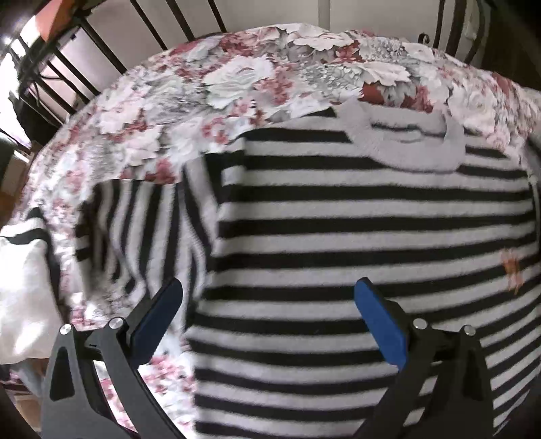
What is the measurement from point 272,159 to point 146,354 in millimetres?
168

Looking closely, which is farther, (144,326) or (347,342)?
(347,342)

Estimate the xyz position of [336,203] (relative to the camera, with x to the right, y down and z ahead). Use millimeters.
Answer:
(56, -15, 162)

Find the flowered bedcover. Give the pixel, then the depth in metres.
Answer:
(210, 91), 0.223 metres

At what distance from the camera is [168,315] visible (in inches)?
3.41

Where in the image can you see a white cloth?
(24, 290)

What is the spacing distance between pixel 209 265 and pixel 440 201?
0.678 ft

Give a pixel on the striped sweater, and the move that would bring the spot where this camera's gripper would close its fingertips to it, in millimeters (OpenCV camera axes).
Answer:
(355, 220), offset (70, -37, 25)

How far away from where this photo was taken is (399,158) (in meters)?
0.158

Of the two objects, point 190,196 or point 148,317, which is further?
point 190,196

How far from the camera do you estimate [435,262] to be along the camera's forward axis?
128mm

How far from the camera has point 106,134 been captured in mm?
221

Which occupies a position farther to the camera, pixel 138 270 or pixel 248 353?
pixel 138 270

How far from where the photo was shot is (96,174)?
0.209 m

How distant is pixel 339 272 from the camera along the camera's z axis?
14.7 cm

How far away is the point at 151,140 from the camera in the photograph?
0.205 meters

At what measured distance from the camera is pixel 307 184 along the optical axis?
0.170 meters

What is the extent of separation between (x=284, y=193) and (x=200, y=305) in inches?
4.52

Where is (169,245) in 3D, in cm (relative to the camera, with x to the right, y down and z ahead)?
(-9.1, 2.1, 17.8)

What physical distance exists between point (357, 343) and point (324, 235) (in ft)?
0.294
